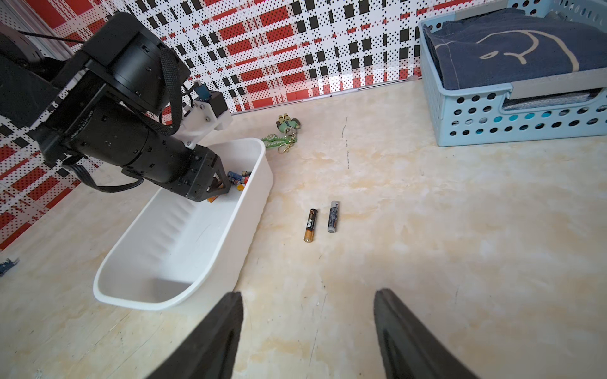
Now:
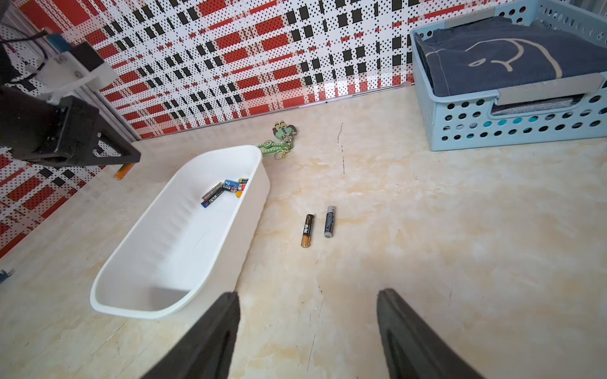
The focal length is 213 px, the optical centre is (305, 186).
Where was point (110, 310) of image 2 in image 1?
[113, 301]
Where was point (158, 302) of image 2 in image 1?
[161, 293]
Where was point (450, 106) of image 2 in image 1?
[459, 100]
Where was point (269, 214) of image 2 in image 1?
[272, 208]
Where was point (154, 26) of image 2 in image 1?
[157, 15]
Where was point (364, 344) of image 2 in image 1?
[367, 341]
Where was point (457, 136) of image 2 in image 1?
[466, 132]
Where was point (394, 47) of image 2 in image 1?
[401, 40]
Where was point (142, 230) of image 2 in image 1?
[145, 222]
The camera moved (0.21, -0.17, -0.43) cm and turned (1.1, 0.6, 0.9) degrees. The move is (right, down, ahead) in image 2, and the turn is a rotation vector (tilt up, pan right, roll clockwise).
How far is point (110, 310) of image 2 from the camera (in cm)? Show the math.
Same point in image 1: (113, 301)
Lens distortion: small, but non-square pixels can throw off triangulation
Estimated depth ≈ 21.4 cm
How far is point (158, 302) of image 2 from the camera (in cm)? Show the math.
Same point in image 1: (161, 293)
Lens distortion: small, but non-square pixels can throw off triangulation
Estimated depth ≈ 27.9 cm
